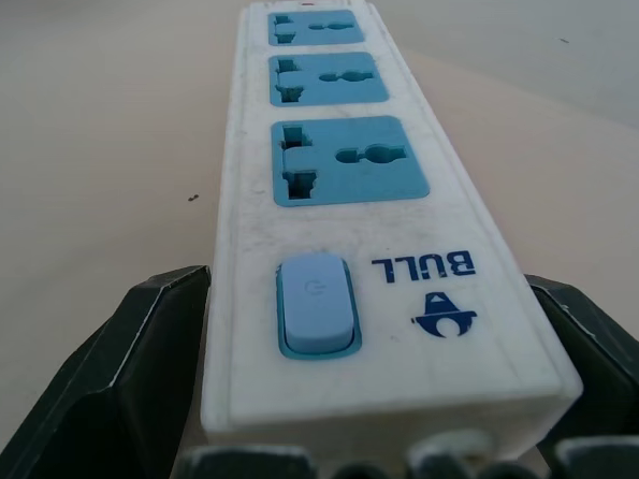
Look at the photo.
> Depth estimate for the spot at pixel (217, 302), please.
About 7.1 centimeters
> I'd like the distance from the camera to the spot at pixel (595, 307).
About 7.5 centimeters
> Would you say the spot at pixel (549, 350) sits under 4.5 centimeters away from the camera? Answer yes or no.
No
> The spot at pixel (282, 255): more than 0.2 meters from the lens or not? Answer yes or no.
No
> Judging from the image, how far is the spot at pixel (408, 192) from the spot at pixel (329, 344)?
About 3.9 centimeters
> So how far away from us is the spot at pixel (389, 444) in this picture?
About 6.7 centimeters
